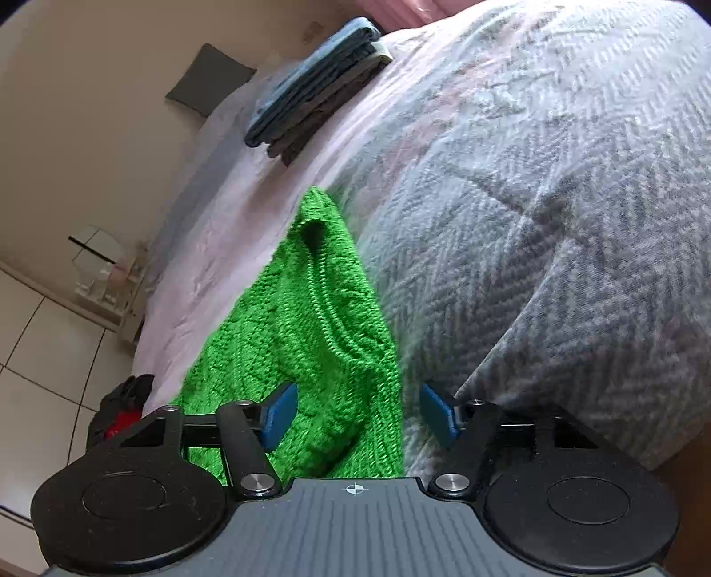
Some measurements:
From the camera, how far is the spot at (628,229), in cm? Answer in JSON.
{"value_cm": 8.0}
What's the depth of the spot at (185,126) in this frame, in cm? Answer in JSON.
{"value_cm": 152.0}
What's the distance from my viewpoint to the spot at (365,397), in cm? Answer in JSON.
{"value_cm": 16.1}
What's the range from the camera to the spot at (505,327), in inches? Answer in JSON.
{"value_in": 4.6}
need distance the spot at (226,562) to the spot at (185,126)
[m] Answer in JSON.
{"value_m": 2.108}
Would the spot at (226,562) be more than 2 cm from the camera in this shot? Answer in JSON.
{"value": true}
